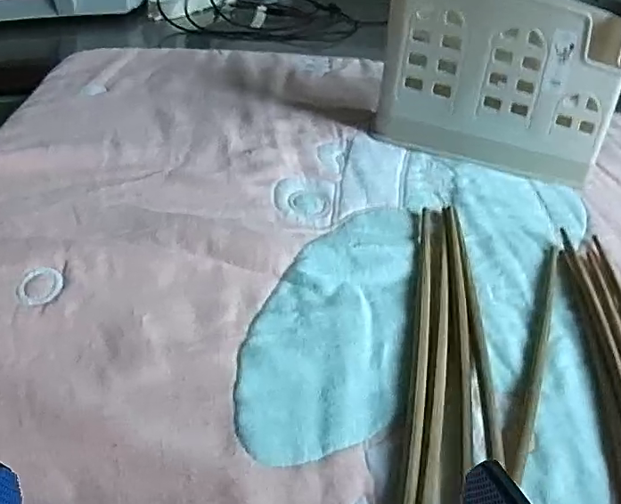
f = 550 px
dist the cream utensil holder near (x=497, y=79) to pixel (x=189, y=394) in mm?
317

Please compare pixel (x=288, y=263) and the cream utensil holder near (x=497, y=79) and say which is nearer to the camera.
pixel (x=288, y=263)

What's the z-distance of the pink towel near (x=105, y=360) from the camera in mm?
229

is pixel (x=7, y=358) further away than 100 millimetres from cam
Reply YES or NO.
YES.

